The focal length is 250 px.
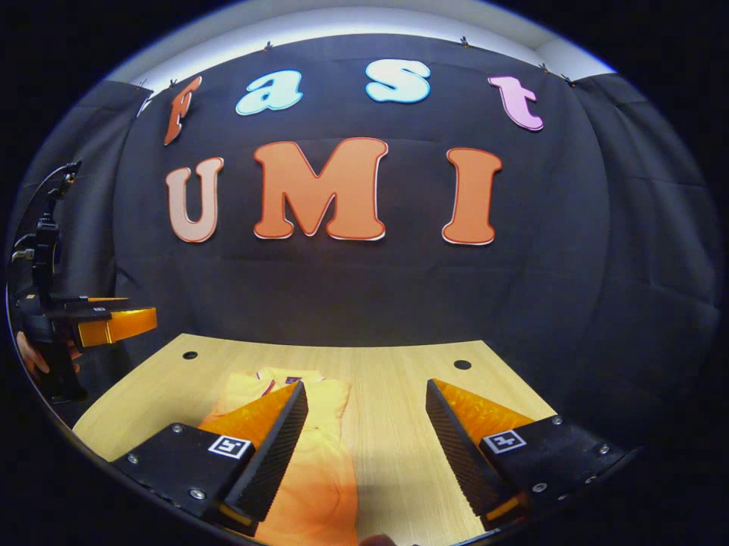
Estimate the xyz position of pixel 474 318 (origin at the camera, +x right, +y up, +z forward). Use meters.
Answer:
(0.353, -0.161, 0.708)

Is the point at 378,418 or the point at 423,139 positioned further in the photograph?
the point at 423,139

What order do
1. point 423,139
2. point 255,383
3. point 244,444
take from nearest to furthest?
point 244,444, point 255,383, point 423,139

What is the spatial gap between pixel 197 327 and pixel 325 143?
798 millimetres

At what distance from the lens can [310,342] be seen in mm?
725

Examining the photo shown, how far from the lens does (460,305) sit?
0.692 meters

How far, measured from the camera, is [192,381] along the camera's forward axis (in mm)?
433

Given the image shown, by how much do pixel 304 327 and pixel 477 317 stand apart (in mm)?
546

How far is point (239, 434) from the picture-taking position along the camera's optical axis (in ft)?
0.233

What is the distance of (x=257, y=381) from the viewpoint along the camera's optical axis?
0.464 metres

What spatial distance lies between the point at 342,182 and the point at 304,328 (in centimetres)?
48.8

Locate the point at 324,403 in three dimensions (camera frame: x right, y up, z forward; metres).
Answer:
(-0.078, -0.293, 0.412)

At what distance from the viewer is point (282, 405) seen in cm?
10.6

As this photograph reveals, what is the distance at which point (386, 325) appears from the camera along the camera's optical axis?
2.322 feet

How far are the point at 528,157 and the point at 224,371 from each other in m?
1.097

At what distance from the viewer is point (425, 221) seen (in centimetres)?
60.2

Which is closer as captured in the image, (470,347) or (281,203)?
(281,203)

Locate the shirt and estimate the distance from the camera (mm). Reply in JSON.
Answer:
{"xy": [320, 456], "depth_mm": 278}
